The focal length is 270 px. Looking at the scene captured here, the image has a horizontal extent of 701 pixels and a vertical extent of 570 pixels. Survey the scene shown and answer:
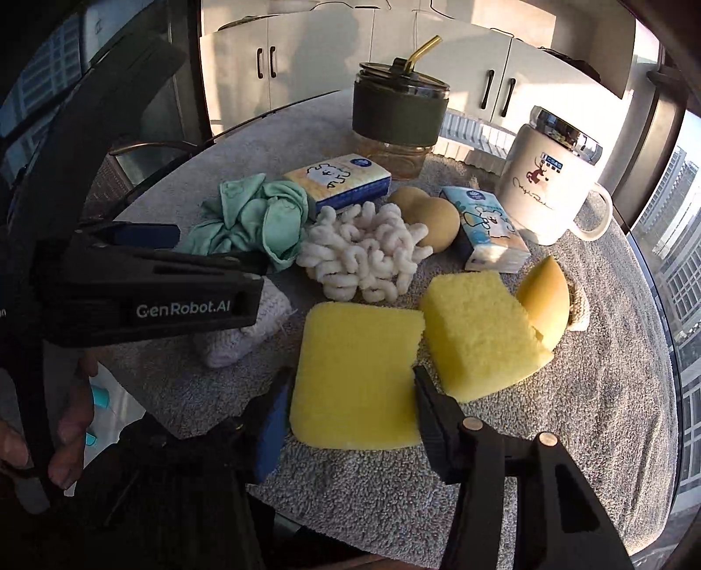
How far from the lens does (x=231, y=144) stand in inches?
11.63

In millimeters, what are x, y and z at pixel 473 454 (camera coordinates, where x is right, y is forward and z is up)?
(35, 63, -43)

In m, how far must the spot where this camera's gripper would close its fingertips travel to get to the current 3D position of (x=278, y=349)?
0.04

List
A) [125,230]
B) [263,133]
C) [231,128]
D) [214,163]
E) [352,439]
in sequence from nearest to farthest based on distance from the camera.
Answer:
1. [352,439]
2. [125,230]
3. [214,163]
4. [263,133]
5. [231,128]

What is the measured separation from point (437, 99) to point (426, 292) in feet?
0.57

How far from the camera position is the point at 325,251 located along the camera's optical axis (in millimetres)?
136

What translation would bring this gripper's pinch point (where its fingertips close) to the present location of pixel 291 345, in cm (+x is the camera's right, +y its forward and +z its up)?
(-3.3, 0.9, 1.5)

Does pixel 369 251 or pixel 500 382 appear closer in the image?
pixel 500 382

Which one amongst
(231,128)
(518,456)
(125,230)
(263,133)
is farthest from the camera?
(231,128)

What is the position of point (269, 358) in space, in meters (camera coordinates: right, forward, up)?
(-0.043, 0.133, -0.028)

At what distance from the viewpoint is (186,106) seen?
78.1 centimetres

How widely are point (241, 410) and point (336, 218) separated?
0.12m

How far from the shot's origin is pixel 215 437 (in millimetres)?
69

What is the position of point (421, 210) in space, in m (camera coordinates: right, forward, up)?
(0.045, 0.162, 0.061)

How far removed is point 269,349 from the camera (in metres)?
0.14

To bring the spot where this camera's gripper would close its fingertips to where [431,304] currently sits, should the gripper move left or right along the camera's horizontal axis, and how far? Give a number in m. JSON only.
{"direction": "right", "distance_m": 0.040}

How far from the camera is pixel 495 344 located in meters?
0.12

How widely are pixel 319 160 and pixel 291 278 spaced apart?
17.0 centimetres

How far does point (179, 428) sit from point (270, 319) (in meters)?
0.08

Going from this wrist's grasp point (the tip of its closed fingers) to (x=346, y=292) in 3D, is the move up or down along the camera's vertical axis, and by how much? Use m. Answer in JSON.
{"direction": "up", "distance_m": 0.043}

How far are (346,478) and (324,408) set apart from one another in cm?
3.7

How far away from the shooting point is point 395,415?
0.328 ft

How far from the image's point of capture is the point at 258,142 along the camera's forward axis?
0.29 m

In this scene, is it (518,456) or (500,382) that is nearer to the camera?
(518,456)

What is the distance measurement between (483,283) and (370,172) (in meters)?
0.12

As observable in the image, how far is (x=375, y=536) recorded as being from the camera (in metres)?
0.09

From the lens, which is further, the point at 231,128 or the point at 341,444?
the point at 231,128
